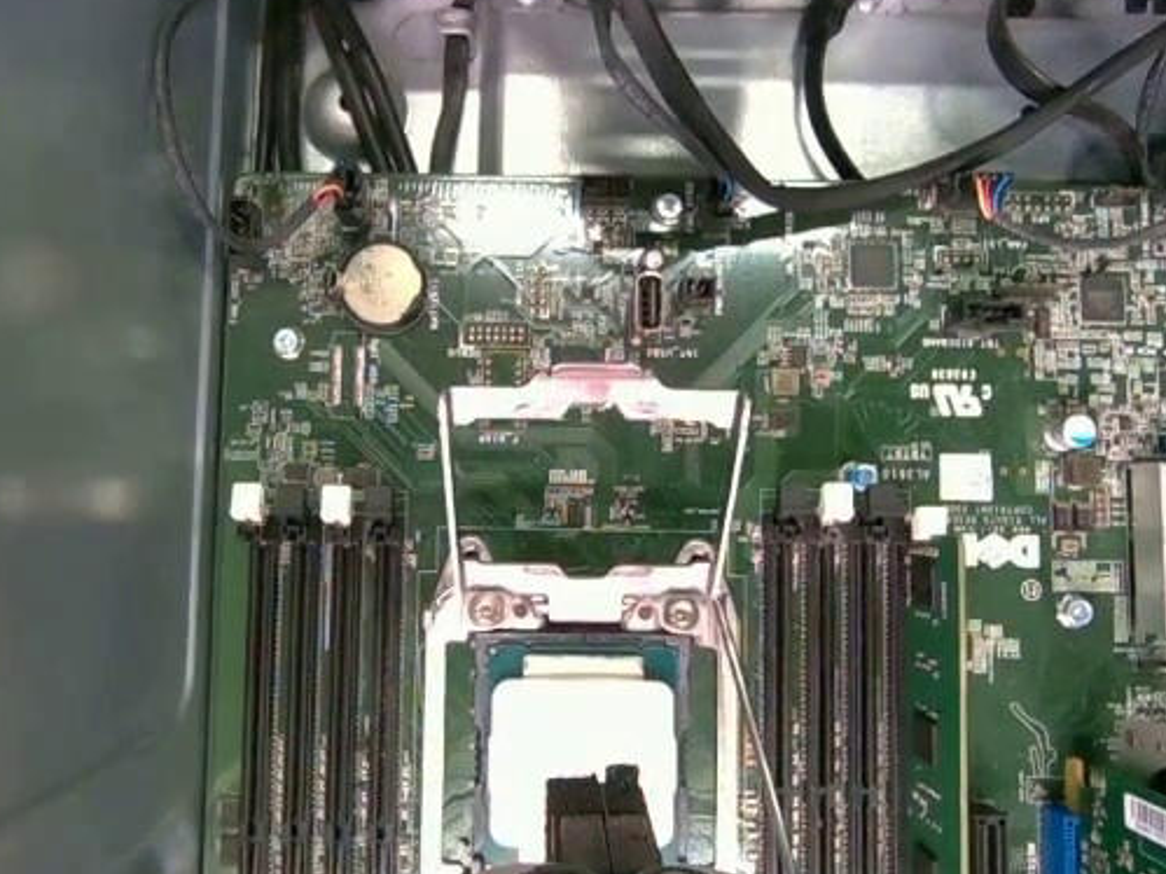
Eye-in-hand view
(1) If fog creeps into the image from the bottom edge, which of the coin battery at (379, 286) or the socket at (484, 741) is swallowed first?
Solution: The socket.
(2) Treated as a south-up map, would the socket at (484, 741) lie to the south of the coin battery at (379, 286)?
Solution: No.
